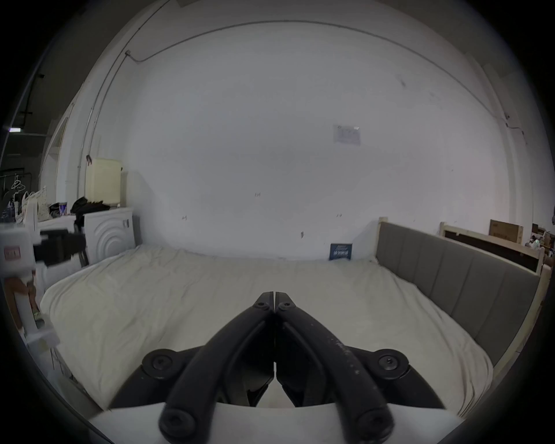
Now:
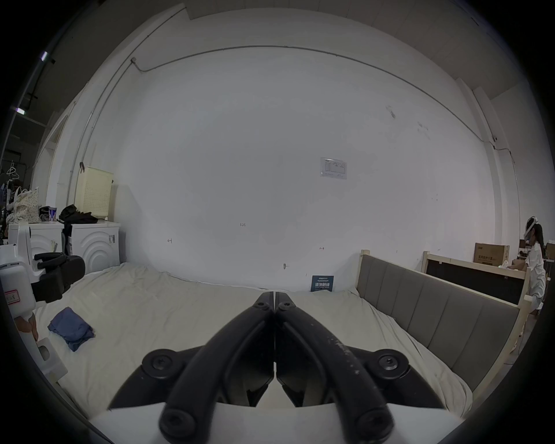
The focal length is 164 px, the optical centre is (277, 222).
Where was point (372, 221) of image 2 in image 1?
[389, 189]
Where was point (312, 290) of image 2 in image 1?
[331, 258]
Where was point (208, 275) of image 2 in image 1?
[225, 249]
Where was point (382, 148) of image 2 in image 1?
[395, 115]
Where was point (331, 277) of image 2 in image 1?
[350, 245]
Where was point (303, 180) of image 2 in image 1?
[317, 147]
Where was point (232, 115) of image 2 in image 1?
[238, 88]
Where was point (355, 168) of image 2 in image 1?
[368, 134]
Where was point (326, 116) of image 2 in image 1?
[335, 84]
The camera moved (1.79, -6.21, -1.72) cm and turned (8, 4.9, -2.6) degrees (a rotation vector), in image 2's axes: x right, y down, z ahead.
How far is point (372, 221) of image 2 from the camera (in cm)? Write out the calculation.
In image 1: (389, 189)
Lens distortion: too large to triangulate
Depth: about 122.9 cm
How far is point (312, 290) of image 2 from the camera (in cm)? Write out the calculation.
In image 1: (331, 258)
Lens distortion: small
With the camera's turn undone = (331, 258) rotated by (-8, -4.9, 2.6) degrees = (316, 284)
Shift in y = 284 - 290 = -6 px, too small to triangulate
Depth: about 121.2 cm
